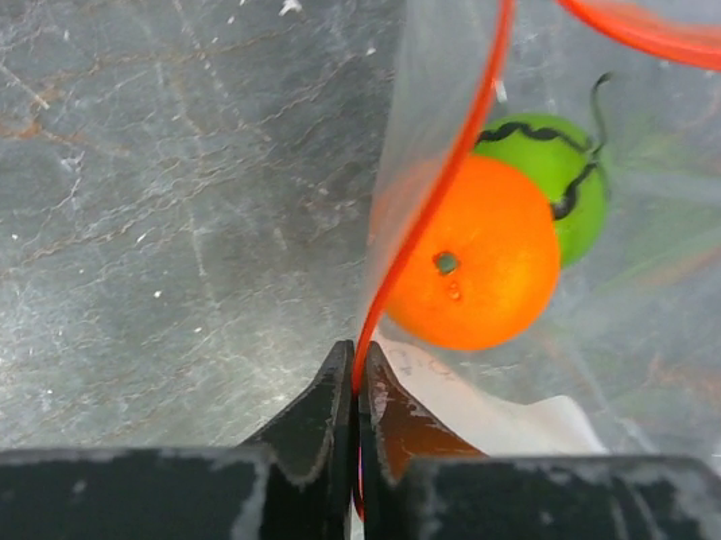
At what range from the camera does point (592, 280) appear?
0.36 m

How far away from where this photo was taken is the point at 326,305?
282 mm

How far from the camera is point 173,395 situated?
0.26m

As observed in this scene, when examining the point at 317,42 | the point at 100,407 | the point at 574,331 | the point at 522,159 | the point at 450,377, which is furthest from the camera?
the point at 574,331

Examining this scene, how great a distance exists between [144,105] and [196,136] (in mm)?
25

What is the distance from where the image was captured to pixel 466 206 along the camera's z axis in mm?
185

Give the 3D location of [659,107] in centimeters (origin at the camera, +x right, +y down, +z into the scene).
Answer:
(20.9, -11.4, 36.5)

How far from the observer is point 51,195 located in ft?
0.75

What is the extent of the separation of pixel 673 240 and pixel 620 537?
416 millimetres

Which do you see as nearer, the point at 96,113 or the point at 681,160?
the point at 96,113

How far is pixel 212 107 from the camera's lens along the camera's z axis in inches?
9.86

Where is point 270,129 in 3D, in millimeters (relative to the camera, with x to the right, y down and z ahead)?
(-45, -69, 262)

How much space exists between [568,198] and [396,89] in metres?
0.12

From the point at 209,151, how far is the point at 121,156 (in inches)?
1.52

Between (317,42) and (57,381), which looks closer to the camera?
(57,381)

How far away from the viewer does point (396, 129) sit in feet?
0.95

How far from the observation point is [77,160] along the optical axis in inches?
9.08

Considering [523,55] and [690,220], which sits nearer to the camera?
[523,55]

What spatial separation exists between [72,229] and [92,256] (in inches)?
0.56

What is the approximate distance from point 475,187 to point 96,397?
0.636 ft

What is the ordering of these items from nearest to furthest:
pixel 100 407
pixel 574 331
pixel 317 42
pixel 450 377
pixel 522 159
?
pixel 522 159 < pixel 100 407 < pixel 317 42 < pixel 450 377 < pixel 574 331

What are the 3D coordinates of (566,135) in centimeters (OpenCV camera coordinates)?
(9.3, -6.1, 23.7)

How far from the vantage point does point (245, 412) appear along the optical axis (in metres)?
0.27
